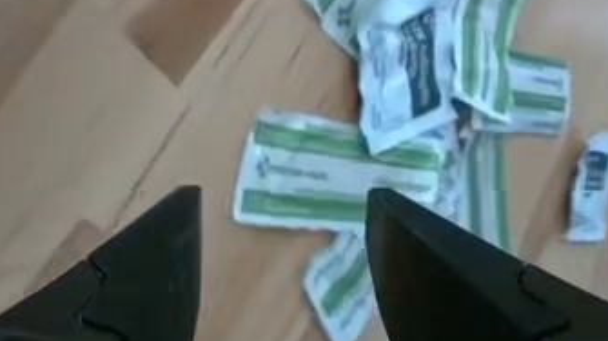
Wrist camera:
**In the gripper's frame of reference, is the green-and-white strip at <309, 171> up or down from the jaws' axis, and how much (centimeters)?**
Down by 2.3 cm.

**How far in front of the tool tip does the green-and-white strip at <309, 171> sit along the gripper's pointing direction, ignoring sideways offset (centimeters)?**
6.9 cm.

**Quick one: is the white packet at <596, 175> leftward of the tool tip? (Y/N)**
N.

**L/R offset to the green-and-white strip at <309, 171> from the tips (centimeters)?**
Right by 1.4 cm.

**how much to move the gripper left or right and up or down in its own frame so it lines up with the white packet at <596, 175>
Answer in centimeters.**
Right by 17.9 cm, down by 7.7 cm.

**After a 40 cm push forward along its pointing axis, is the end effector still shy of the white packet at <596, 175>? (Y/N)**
N.

